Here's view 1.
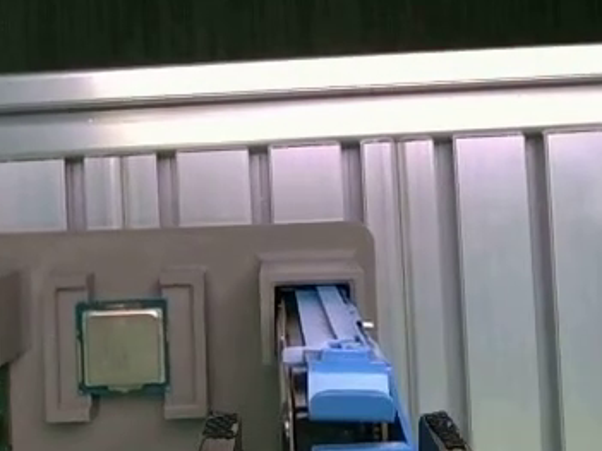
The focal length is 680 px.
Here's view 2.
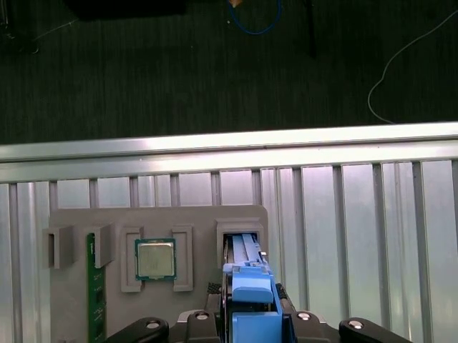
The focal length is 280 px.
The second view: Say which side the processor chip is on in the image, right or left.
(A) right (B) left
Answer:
B
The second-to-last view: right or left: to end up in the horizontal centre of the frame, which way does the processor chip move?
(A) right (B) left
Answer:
A
